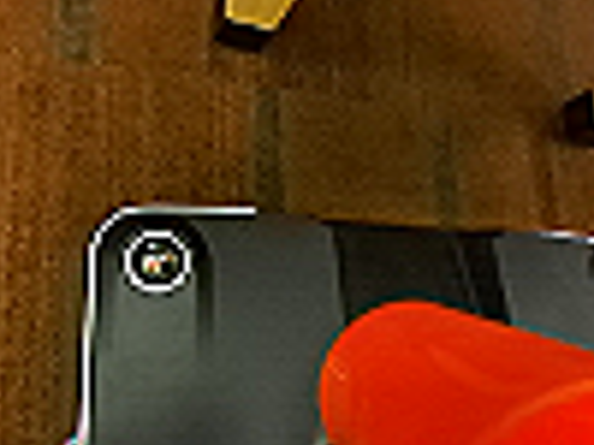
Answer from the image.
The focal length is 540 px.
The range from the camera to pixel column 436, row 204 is 96.0 cm.
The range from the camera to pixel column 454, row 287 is 62.3 cm.
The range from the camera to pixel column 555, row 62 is 117.5 cm.
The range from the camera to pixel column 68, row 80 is 75.5 cm.
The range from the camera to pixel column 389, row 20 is 102.3 cm.
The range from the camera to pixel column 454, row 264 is 63.3 cm.
